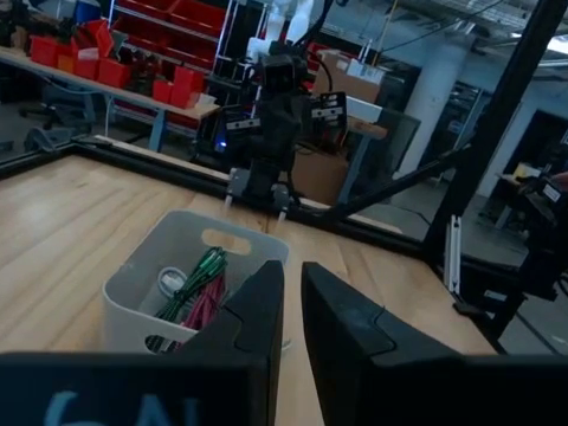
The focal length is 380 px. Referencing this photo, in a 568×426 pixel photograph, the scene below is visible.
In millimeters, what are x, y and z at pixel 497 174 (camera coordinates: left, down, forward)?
(-2754, -495, 5083)

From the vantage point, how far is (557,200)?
28.90 inches

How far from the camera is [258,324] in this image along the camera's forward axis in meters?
0.068

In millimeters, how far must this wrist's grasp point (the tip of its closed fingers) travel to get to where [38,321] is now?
299

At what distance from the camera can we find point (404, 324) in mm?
70

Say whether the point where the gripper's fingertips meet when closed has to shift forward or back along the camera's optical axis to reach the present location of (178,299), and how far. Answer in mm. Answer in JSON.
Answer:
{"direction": "forward", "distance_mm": 230}

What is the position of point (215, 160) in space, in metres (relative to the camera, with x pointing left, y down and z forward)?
(0.687, -0.527, 3.828)

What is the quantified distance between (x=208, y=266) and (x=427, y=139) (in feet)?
17.685

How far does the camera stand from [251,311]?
0.073m

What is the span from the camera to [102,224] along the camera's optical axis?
19.63 inches

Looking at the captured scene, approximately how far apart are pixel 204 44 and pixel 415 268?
351.1 cm

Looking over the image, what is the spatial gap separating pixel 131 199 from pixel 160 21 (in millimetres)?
3579

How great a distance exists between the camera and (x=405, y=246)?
0.784 metres

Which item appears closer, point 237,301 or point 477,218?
point 237,301

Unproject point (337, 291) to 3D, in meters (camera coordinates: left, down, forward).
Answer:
(-0.012, 0.017, 0.085)

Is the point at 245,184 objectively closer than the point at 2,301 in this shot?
No

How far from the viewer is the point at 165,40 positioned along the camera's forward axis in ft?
11.890

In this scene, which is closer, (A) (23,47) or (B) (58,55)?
(B) (58,55)

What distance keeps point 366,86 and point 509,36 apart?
11.645ft

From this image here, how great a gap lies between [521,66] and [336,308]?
2.501 ft

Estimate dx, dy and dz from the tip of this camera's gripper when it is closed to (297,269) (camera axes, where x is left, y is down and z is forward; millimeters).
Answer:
(-15, 63, 456)

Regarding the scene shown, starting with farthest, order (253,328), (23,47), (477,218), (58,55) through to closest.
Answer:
(477,218) → (23,47) → (58,55) → (253,328)

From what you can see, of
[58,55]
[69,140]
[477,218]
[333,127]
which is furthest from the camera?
[477,218]

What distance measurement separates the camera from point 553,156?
16.562 feet

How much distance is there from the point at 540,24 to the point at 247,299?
0.788 metres

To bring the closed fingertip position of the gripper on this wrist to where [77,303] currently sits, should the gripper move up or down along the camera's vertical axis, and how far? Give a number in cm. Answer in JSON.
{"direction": "down", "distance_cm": 6.4}

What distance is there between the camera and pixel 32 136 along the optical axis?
2.104ft
